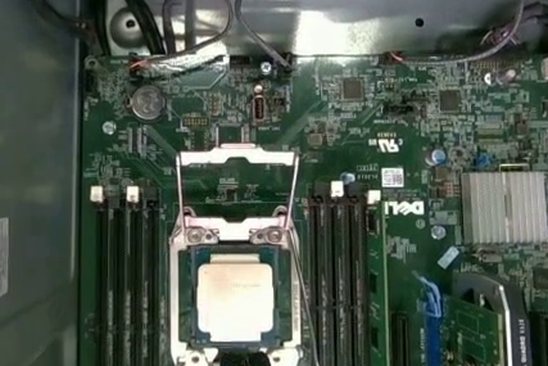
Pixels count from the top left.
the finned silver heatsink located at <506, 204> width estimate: 5cm
